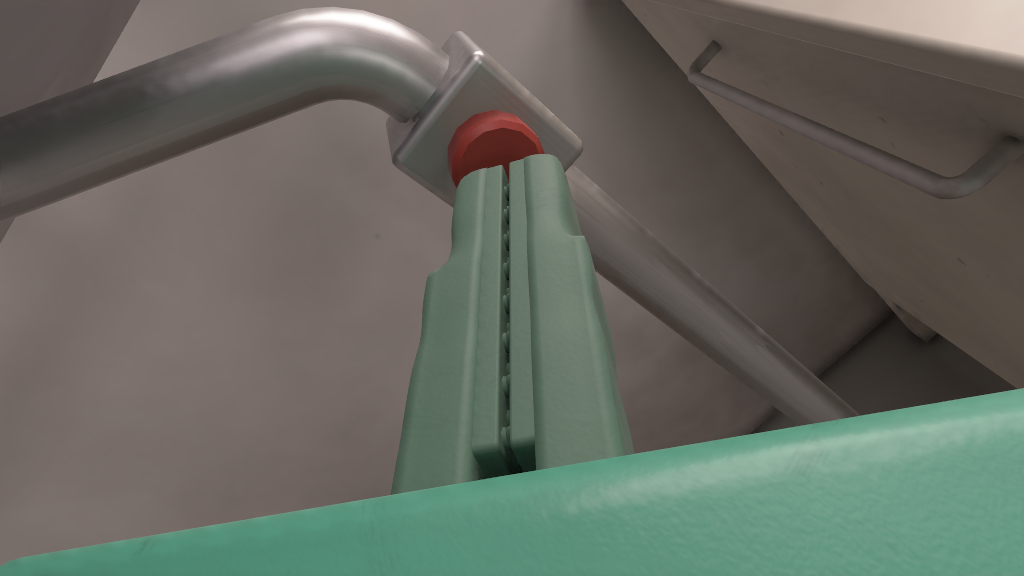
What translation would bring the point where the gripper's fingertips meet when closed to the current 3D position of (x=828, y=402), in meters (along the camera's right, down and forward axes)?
(0.137, 0.081, 0.112)

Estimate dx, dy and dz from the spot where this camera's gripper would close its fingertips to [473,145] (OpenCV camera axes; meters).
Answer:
(-0.011, -0.003, -0.005)

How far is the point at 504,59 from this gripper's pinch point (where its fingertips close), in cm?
52.4

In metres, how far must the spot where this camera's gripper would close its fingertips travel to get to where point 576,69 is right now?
0.549

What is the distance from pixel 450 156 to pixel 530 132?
0.80 inches

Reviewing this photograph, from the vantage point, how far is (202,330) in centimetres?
70.6

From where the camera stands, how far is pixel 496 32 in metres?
0.606

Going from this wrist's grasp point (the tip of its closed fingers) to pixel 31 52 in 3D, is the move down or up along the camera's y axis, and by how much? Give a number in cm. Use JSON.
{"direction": "up", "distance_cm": 4.5}

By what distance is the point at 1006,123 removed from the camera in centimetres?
24.6

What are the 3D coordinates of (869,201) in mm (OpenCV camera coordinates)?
(306, -74, 498)

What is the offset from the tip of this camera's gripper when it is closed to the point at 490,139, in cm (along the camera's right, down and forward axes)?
(-0.7, -0.5, -0.5)

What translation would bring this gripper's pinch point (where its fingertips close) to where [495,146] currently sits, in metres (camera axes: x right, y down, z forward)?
(-0.006, -0.003, -0.004)

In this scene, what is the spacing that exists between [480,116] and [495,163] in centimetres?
1.2

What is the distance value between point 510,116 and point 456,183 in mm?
21

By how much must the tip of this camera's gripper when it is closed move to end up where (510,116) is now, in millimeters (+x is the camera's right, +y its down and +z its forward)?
(-2, -12, 0)

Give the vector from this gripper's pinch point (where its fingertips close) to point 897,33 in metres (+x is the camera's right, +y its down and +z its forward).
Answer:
(0.149, -0.069, 0.084)

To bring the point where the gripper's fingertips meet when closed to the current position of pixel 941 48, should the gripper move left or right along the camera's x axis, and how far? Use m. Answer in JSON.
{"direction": "right", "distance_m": 0.154}

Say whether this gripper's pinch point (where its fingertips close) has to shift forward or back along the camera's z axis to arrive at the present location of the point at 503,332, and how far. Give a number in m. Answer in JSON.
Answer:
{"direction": "back", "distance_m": 0.057}

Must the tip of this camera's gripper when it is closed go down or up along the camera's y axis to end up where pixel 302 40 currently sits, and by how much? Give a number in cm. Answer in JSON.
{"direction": "up", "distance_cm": 2.7}

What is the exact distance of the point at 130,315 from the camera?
0.675 metres
